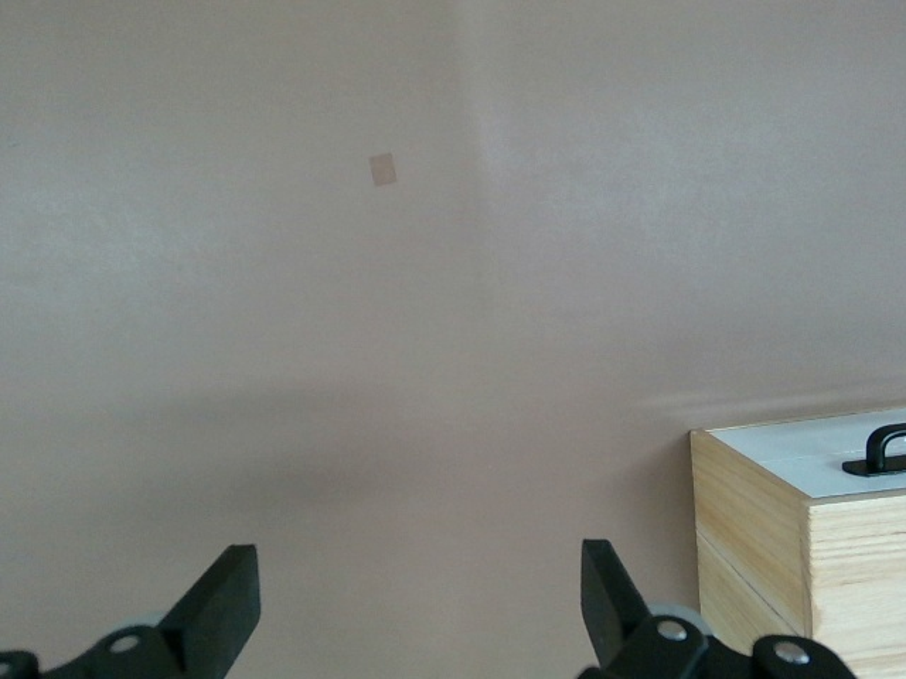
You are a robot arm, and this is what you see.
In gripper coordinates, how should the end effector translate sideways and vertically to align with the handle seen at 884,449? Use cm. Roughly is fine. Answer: right 35 centimetres; down 4 centimetres
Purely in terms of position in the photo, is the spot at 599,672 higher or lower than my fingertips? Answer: lower
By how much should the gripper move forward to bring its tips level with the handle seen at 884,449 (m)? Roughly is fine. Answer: 0.27 metres
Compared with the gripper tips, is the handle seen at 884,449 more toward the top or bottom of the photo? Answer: top
